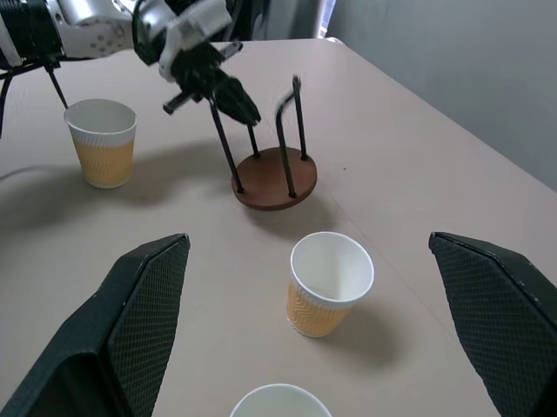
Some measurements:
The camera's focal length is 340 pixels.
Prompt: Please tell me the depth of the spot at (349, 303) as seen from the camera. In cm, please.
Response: 28.1 centimetres

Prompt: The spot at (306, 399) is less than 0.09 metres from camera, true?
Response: no

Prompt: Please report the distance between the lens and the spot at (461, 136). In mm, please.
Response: 650 millimetres

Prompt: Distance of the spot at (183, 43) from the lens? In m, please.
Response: 0.342 metres

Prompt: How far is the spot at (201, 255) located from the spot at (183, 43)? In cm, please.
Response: 21.9 centimetres

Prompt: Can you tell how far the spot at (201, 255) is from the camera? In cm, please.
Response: 37.3 centimetres

